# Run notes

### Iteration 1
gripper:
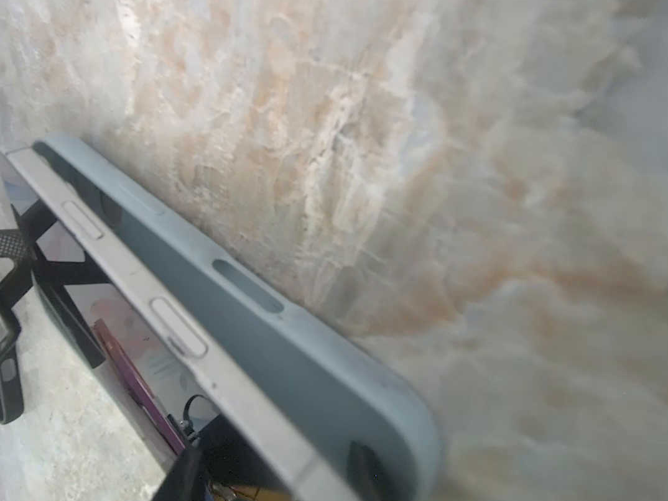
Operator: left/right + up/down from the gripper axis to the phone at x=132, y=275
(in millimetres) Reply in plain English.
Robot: 32 mm to the left and 35 mm up.

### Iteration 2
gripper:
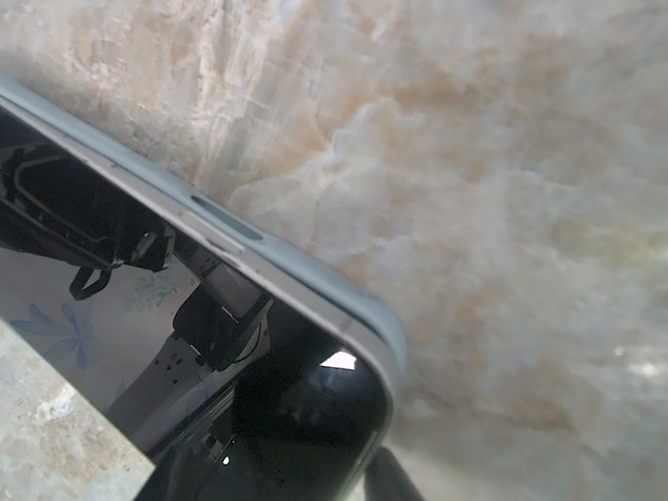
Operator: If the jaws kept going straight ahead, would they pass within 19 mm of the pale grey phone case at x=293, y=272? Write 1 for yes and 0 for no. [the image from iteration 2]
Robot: 0

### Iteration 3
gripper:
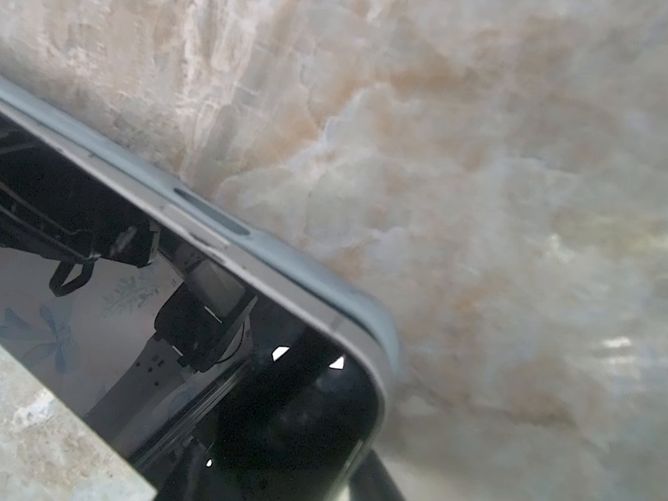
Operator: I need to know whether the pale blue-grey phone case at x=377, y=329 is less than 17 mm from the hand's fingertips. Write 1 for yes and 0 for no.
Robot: 0

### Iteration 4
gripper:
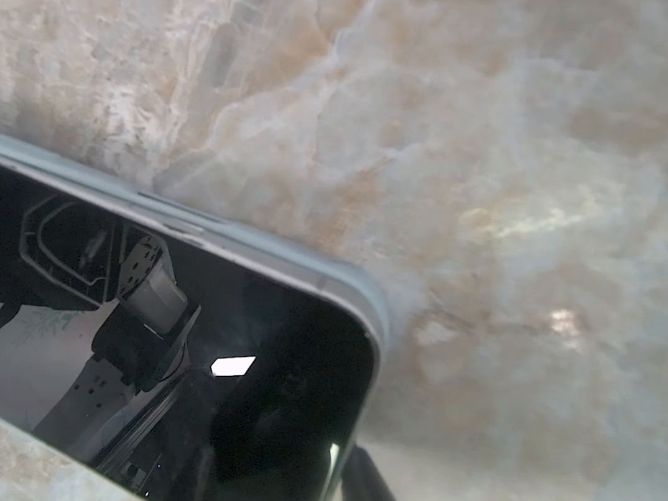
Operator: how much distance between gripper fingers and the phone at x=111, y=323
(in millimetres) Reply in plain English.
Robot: approx 50 mm
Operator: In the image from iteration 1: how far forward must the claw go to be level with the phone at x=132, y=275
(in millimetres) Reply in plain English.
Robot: Roughly 21 mm.
